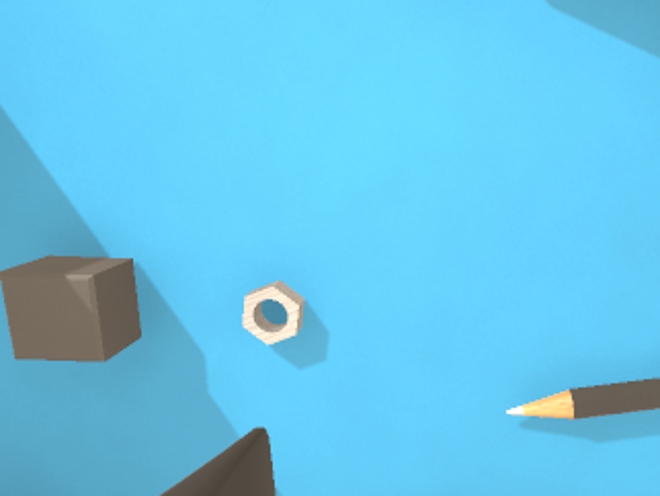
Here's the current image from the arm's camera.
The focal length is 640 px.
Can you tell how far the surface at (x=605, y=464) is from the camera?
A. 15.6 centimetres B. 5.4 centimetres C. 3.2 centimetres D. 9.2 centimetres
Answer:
A.
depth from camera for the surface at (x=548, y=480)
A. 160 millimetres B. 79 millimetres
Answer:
A.
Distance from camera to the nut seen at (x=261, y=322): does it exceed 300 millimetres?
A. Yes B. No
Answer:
B.
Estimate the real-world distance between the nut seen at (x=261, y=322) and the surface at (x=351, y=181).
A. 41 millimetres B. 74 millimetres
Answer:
A.
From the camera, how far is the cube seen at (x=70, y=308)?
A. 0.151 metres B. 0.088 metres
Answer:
A.
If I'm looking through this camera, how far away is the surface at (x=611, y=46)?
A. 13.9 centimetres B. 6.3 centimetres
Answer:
A.
